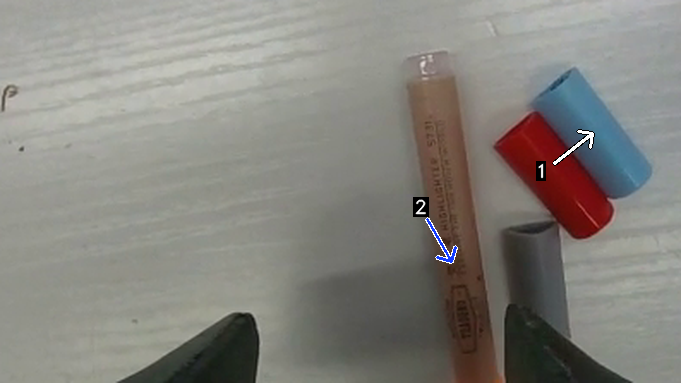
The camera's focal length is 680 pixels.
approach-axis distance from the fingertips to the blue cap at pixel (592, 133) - 0.035 m
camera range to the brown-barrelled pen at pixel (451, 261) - 0.166 m
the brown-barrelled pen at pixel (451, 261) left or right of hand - Right
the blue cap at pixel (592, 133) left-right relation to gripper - Right
